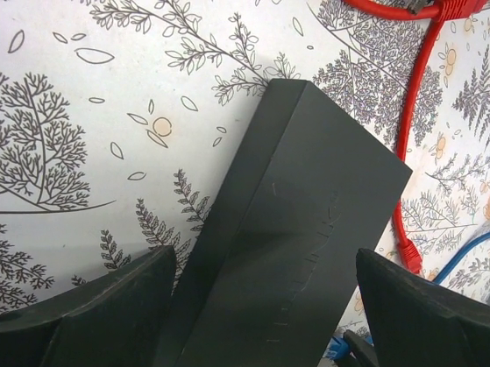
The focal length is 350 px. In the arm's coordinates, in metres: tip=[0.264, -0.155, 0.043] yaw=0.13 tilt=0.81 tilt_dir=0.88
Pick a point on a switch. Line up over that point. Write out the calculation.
Switch: pixel (283, 263)
Going straight down, the gripper lands at: (262, 253)
Offset right in the image ≈ 0.012 m
Offset up in the image ≈ -0.008 m
Image right, in the arm's axes = (cos(yaw), sin(yaw)) = (cos(0.13), sin(0.13)) = (0.992, 0.130)
Image up, in the arm's axes = (-sin(yaw), cos(yaw)) = (-0.130, 0.992)
Move = offset right * image right + offset up * image up = 0.012 * (0.992, 0.130) + (-0.008) * (-0.130, 0.992) = (0.013, -0.006) m
New position = tip + move = (0.264, -0.155) + (0.013, -0.006) = (0.277, -0.161) m
Distance to move = sqrt(0.013^2 + (-0.006)^2) = 0.014 m
Lined up already (within 0.02 m)? 0.014 < 0.02, so yes
